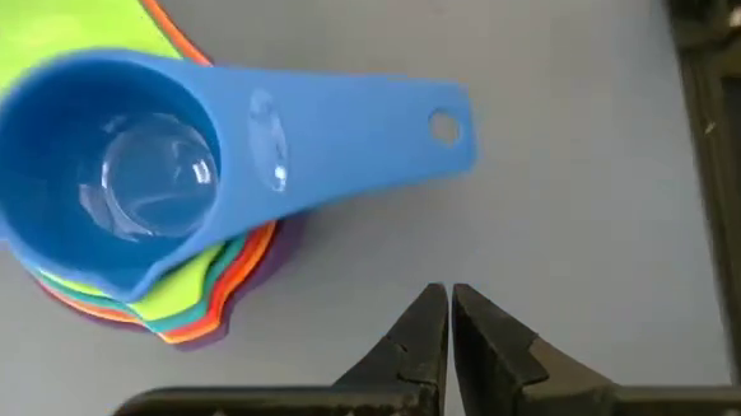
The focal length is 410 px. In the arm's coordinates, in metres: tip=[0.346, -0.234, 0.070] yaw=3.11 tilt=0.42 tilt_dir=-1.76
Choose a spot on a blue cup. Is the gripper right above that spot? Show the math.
Blue cup: pixel (166, 150)
Spot straight below the gripper: (422, 282)
Gap right in the image ≈ -0.089 m
Gap up in the image ≈ 0.046 m
Image right, in the arm's axes = (cos(yaw), sin(yaw)) = (cos(3.11), sin(3.11)) = (-1.000, 0.032)
Image up, in the arm's axes = (-sin(yaw), cos(yaw)) = (-0.032, -1.000)
Move = gap right * image right + gap up * image up = -0.089 * (-1.000, 0.032) + 0.046 * (-0.032, -1.000) = (0.088, -0.049) m
Target = tip + move = (0.346, -0.234) + (0.088, -0.049) = (0.434, -0.283) m
Distance to move = sqrt(0.088^2 + (-0.049)^2) = 0.101 m
Lined up (within 0.02 m)? 0.101 >= 0.02, so no
